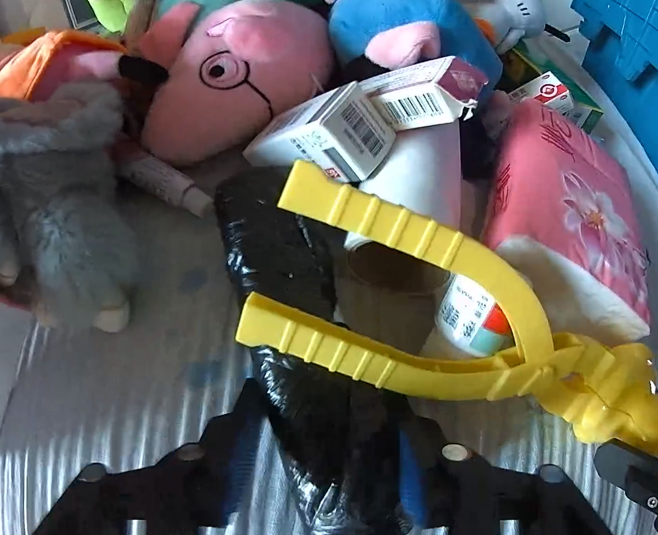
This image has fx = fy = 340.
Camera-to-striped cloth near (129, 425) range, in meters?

approximately 0.104 m

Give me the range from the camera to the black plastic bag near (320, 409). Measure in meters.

approximately 0.092 m

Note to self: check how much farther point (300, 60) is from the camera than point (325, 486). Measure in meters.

approximately 0.076 m

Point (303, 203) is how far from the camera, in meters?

approximately 0.075 m

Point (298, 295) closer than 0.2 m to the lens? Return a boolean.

true

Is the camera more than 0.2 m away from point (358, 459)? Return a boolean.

false

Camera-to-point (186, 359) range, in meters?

approximately 0.120 m

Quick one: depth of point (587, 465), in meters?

approximately 0.102 m

